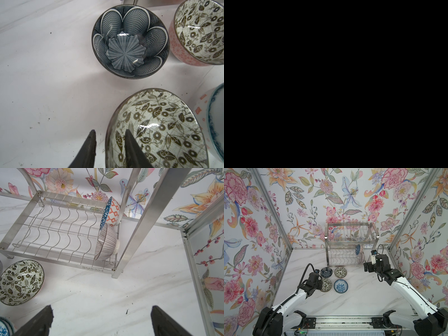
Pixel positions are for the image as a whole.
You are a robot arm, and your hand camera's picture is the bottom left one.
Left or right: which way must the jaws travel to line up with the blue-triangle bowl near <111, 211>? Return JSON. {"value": "right"}
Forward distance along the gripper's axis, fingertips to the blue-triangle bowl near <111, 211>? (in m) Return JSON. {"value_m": 0.283}
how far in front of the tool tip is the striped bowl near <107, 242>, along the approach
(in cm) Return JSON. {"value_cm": 18.9}
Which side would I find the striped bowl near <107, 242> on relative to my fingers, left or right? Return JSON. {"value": "right"}
